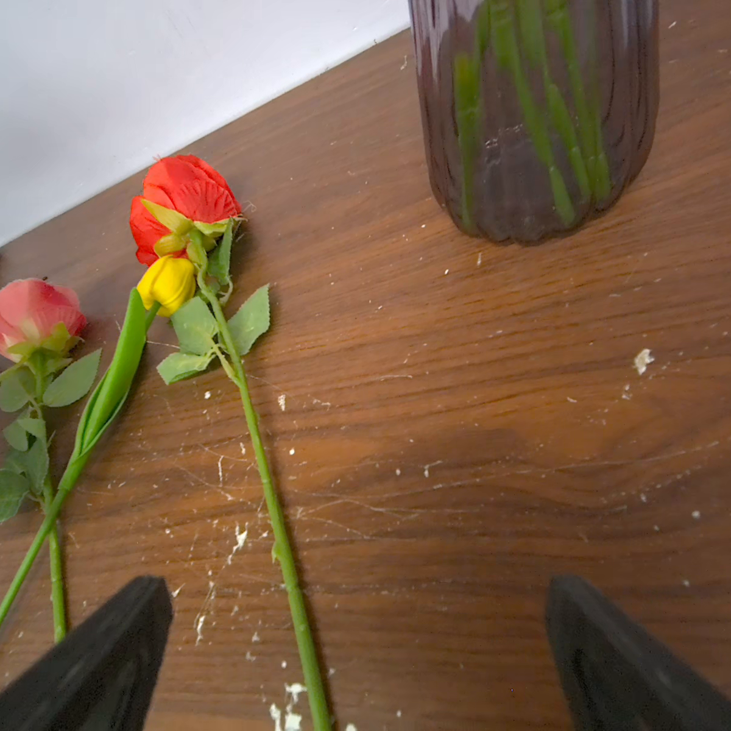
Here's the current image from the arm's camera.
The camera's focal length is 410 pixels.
1. how far forward must the claw go to be level with the yellow tulip at (168, 280)
A rough figure will do.
0.23 metres
2. Across and up/down, how far is the yellow tulip at (168, 280) from where the TCP is pointing? A rough figure will do.
0.12 metres left and 0.01 metres up
3. How far apart are the fingertips and the pink rose at (33, 308)? A rough figure will do.
0.35 metres
4. Gripper-to-thin leafy rose stem at (314, 681) alignment offset, please. A rough figure will do.
0.01 metres left and 0.08 metres down
